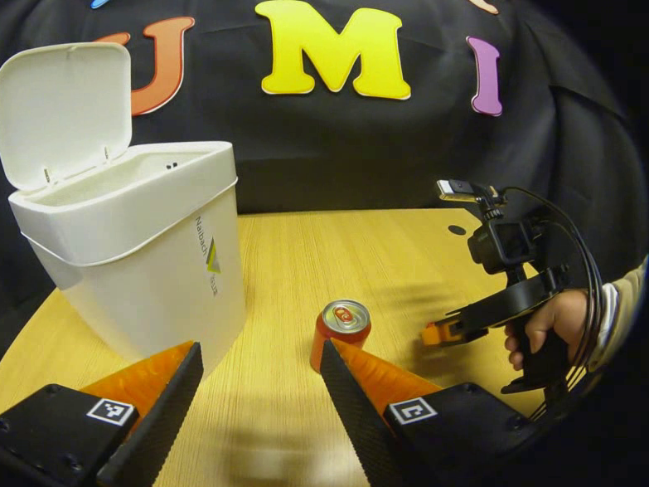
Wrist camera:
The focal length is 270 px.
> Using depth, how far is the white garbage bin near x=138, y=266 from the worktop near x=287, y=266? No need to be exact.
36 cm.
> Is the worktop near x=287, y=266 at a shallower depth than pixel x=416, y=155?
Yes.
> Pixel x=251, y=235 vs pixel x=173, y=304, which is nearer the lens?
Pixel x=173, y=304.
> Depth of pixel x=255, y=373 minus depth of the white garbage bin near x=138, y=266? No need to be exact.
15 cm.
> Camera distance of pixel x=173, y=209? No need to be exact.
16 cm.
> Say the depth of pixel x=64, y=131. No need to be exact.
15 cm.
